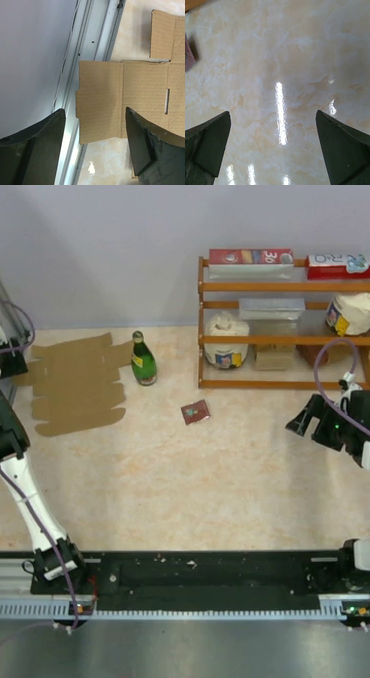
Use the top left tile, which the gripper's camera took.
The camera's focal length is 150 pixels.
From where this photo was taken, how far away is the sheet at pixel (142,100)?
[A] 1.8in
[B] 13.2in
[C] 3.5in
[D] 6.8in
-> D
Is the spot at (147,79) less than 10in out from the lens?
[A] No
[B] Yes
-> B
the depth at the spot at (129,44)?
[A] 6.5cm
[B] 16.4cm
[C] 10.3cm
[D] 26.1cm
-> B
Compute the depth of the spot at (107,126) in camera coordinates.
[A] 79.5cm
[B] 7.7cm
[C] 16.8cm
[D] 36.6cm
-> C
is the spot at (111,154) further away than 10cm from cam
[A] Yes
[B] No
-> A
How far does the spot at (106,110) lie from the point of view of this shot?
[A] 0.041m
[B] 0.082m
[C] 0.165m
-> C
